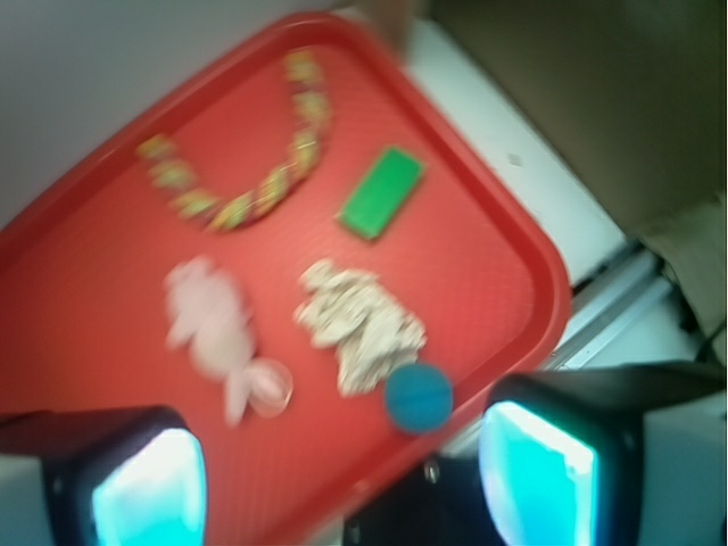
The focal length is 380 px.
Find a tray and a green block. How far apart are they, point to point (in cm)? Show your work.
Tray: at (89, 253), depth ≈ 26.4 cm
Green block: at (367, 213), depth ≈ 24.5 cm
Difference in the image plane ≈ 20.2 cm
Depth difference = 26.4 - 24.5 = 1.9 cm
Distance = √(difference in the image plane² + depth difference²) = √(20.2² + 1.9²) = 20.3 cm
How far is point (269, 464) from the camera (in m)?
0.242
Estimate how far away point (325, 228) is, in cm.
25.9
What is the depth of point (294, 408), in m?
0.245
